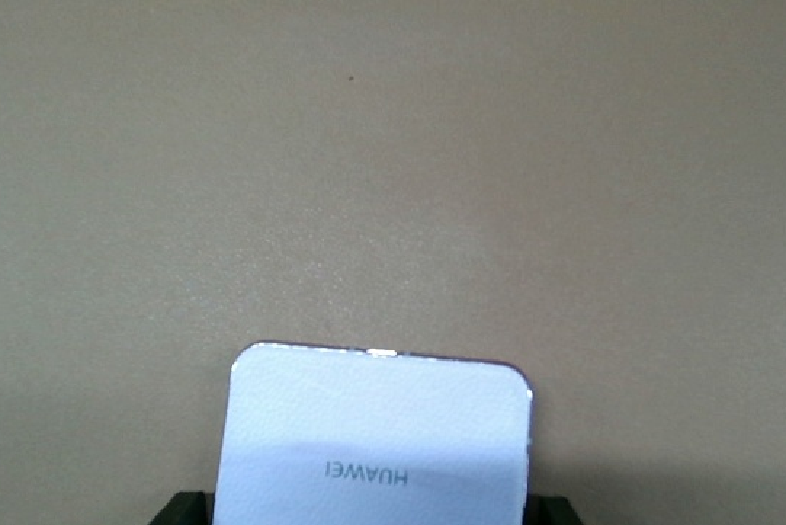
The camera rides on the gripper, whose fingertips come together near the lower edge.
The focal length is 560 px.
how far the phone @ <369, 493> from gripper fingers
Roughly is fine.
approximately 3 centimetres
